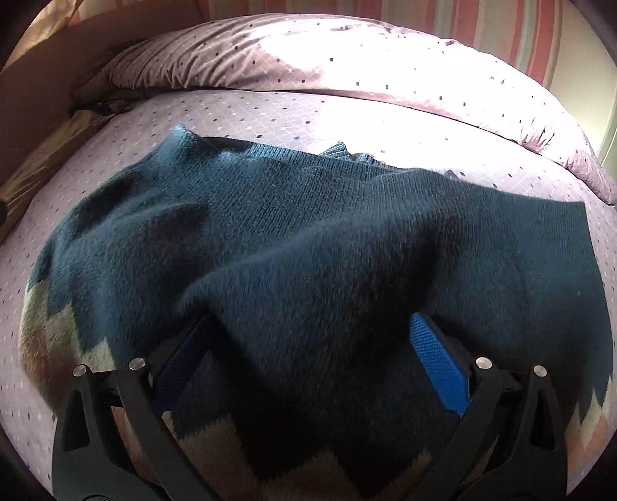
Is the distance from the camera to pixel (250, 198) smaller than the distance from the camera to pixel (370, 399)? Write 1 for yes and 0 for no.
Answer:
0
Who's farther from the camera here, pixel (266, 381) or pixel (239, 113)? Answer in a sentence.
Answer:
Of pixel (266, 381) and pixel (239, 113), the more distant from the viewpoint is pixel (239, 113).
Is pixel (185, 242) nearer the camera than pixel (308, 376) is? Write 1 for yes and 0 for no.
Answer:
0
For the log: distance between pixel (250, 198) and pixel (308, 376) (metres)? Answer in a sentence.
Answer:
From pixel (250, 198) to pixel (308, 376) it is 0.118 metres.
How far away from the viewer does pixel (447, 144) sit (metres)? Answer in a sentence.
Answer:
The camera is separated from pixel (447, 144) by 0.285 metres.
